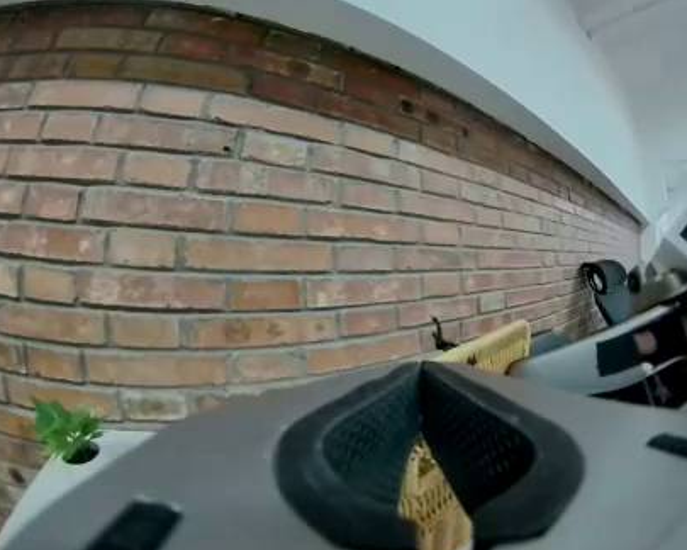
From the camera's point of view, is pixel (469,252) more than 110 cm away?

no

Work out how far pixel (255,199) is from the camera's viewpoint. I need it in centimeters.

Depth: 40.2 cm.

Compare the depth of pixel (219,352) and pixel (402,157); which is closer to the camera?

Pixel (219,352) is closer.

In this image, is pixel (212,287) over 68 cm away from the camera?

no

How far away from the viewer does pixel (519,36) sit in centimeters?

Somewhere near 43.3 cm.

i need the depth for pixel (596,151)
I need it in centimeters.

It's roughly 64.5 cm from the lens.

